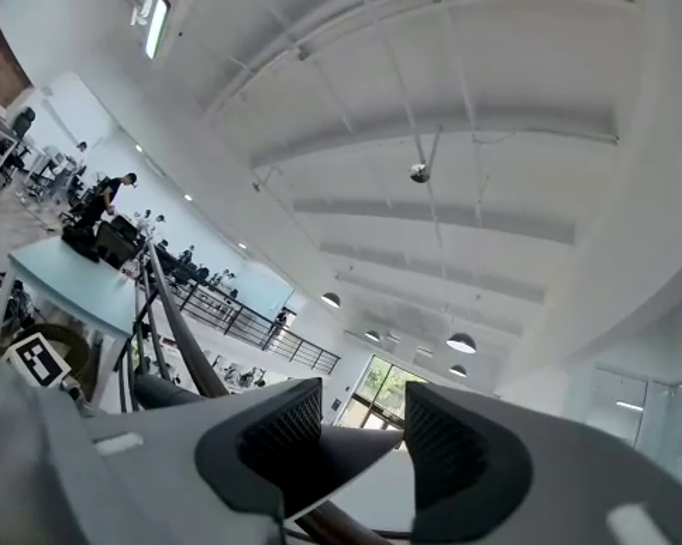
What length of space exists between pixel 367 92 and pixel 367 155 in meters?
0.950

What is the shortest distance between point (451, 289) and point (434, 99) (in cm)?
364.8

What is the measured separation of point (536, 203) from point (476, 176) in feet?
2.870

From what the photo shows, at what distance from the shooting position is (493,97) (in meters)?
1.404

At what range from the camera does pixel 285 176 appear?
170.43 inches

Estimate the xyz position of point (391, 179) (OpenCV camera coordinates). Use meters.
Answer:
(0.765, -1.467, 3.128)

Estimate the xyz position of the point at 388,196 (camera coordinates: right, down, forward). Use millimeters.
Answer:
(797, -1319, 3494)

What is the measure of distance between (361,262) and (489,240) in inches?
122.14

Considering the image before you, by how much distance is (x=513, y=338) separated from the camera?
405.0 cm

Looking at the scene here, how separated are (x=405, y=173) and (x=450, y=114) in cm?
114.0

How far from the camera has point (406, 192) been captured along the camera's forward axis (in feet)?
10.528

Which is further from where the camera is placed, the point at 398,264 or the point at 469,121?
the point at 398,264

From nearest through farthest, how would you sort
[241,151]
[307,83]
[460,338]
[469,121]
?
[469,121], [307,83], [460,338], [241,151]

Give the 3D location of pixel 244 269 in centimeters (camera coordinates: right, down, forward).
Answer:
(-285.3, -9.2, 607.2)

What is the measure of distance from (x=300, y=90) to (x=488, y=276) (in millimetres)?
4403

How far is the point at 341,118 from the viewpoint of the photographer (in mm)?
2564

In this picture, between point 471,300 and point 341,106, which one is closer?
point 341,106

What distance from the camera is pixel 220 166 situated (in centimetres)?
408.9

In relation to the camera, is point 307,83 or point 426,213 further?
point 426,213

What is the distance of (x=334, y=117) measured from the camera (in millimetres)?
2598

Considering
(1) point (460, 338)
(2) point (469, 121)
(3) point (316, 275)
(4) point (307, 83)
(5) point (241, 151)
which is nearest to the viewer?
(2) point (469, 121)

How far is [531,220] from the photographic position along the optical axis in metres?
2.255

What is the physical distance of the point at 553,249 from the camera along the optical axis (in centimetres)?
225.3
